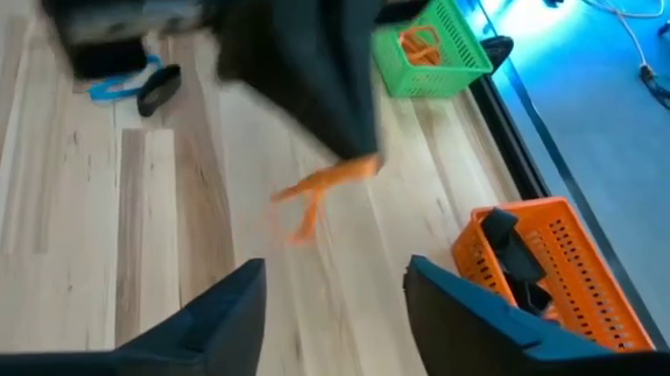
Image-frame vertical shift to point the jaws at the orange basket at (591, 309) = down
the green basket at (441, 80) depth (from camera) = 0.42 metres
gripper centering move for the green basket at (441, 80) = 0.14 metres to the right; 0.04 metres up
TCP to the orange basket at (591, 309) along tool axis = 0.18 metres
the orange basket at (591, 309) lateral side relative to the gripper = right
